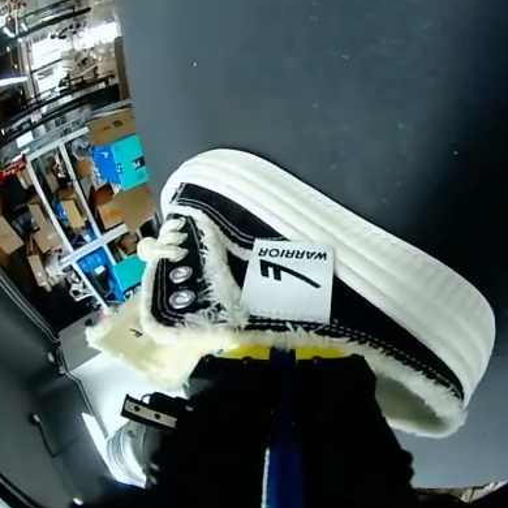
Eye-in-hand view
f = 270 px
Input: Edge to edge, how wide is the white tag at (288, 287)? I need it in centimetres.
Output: 3.4 centimetres
